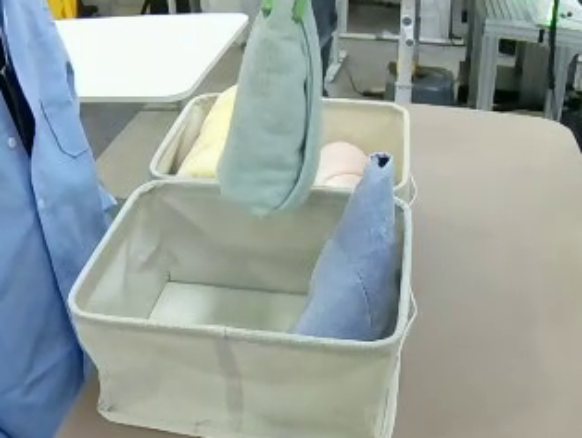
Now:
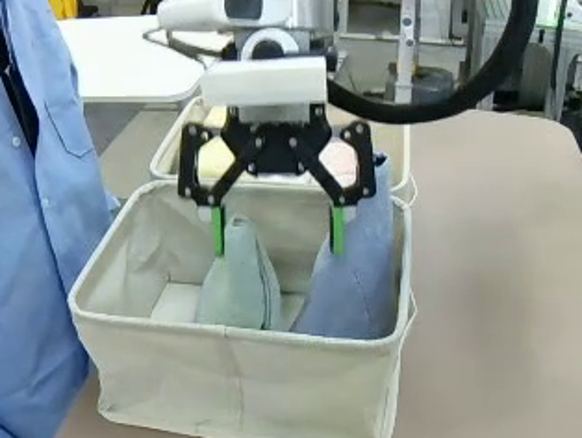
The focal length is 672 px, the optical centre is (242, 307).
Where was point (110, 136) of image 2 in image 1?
[109, 136]
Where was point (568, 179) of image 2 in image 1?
[568, 178]
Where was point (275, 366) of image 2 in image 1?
[274, 366]
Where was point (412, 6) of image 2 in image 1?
[412, 6]
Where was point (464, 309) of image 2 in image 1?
[464, 309]
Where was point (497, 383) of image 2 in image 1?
[497, 383]
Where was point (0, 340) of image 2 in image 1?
[0, 340]
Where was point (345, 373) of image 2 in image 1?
[345, 374]
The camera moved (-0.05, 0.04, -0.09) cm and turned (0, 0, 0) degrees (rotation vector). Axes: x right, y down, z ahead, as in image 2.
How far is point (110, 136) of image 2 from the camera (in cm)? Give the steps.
Match in image 1: (109, 136)
Lens distortion: too large to triangulate
Estimated depth ≈ 322.8 cm
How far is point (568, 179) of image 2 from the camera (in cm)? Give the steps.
Match in image 1: (568, 178)
Lens distortion: too large to triangulate
Estimated depth ≈ 93.9 cm
